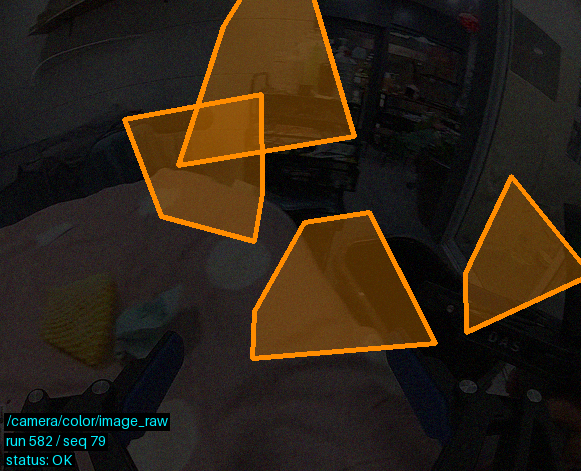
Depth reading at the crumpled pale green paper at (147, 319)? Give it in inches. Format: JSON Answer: {"result_in": 7.8}
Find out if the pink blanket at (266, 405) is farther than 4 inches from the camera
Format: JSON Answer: {"result": true}
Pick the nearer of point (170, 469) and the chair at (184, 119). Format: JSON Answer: {"result": "point (170, 469)"}
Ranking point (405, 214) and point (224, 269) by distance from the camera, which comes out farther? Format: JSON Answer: {"result": "point (405, 214)"}
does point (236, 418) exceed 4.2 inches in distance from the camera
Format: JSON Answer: {"result": true}
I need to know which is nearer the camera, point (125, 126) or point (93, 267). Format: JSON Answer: {"result": "point (93, 267)"}
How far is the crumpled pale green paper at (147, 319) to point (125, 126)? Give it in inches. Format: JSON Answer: {"result_in": 41.6}
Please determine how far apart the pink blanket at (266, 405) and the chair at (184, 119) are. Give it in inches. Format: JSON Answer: {"result_in": 50.2}
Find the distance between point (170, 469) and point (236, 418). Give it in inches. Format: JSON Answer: {"result_in": 2.4}
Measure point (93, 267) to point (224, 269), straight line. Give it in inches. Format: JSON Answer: {"result_in": 6.6}
